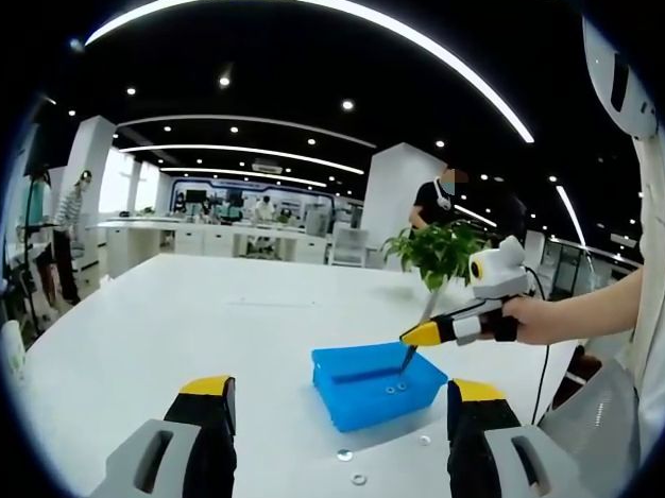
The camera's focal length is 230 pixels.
Question: Tell me which of the spot at pixel (283, 196) and the spot at pixel (389, 453) sits nearer to the lens.
a: the spot at pixel (283, 196)
b: the spot at pixel (389, 453)
Answer: b: the spot at pixel (389, 453)

Question: how far away is the spot at pixel (418, 409) from the camera in this shot
a: 23.8 cm
b: 47.1 cm
c: 93.6 cm
d: 185.7 cm
Answer: a: 23.8 cm

Question: Where along the depth axis is the spot at pixel (373, 333), counting from the camera?
a: 48.1 cm
b: 25.9 cm
Answer: a: 48.1 cm

Question: What's the as-the-crow-flies distance from the spot at pixel (208, 245) to the spot at pixel (389, 453)?
a: 273.7 cm
b: 484.9 cm
Answer: a: 273.7 cm

Question: Out of the spot at pixel (244, 291) and the spot at pixel (208, 245), which one is the farther away?
a: the spot at pixel (244, 291)
b: the spot at pixel (208, 245)
Answer: b: the spot at pixel (208, 245)

Question: Is the spot at pixel (273, 306) at less than 110 cm from the camera?
a: No
b: Yes
Answer: b: Yes

